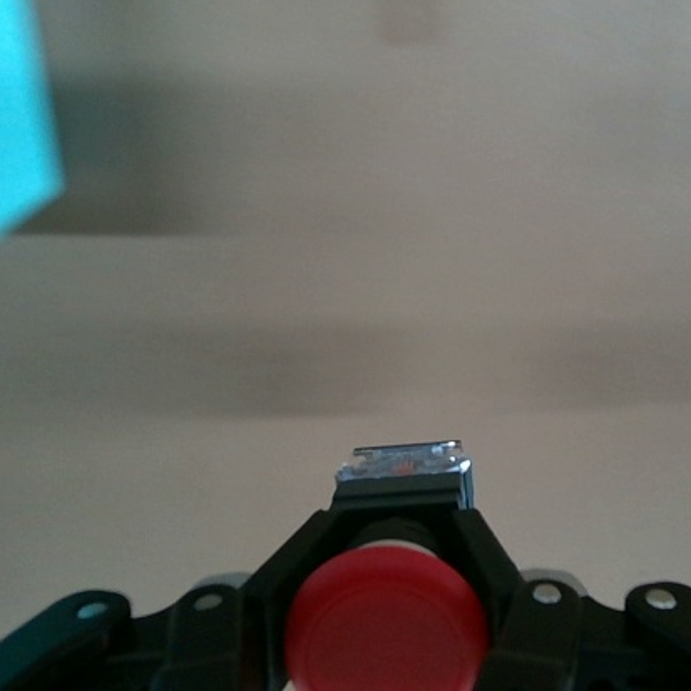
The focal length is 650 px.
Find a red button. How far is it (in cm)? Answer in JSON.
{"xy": [387, 619], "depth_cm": 11.5}
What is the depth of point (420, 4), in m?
0.23
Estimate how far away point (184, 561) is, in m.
0.31
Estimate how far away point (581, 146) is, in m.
0.26
